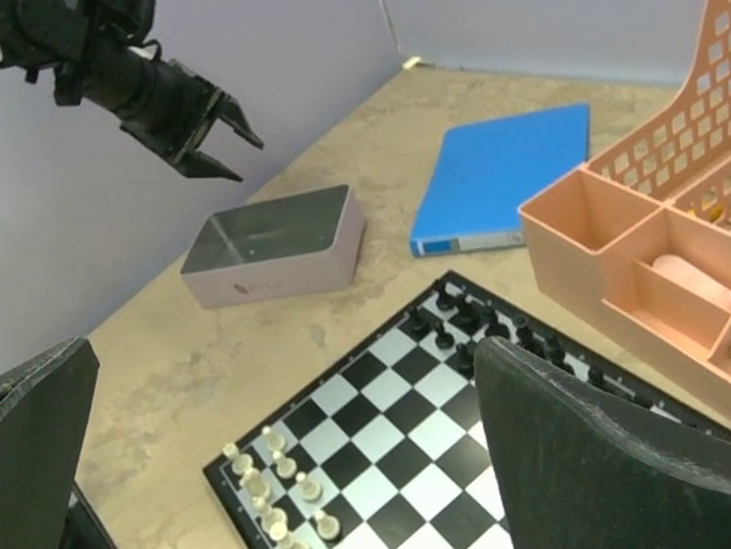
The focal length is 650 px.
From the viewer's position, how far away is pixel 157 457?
0.579 m

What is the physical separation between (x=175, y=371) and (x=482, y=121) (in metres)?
0.452

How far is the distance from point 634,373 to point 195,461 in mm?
360

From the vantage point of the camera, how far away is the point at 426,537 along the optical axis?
16.78 inches

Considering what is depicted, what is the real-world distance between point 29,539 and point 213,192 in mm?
789

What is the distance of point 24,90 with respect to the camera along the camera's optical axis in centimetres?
67.0

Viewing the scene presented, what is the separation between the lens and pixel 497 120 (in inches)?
30.56

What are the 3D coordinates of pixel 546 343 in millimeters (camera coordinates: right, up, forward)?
(122, -47, 460)

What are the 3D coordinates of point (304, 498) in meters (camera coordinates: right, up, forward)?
(-0.046, -0.165, 0.474)

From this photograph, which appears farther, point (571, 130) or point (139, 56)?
point (571, 130)

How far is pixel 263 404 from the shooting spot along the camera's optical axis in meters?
0.581

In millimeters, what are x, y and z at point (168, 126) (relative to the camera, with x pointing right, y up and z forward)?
(-179, 134, 571)

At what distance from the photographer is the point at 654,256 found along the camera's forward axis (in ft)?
1.591

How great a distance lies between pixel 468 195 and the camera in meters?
0.679

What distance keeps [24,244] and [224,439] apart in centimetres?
35.9

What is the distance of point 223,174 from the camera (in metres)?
0.626

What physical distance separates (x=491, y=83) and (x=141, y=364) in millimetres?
556

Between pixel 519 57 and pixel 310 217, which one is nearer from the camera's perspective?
pixel 310 217

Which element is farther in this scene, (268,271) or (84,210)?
(84,210)

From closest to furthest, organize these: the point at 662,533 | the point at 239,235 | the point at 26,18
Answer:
the point at 662,533 → the point at 26,18 → the point at 239,235

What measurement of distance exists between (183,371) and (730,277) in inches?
18.88

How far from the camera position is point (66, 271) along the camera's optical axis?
757mm

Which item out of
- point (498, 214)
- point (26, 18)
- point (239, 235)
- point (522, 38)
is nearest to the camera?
point (26, 18)
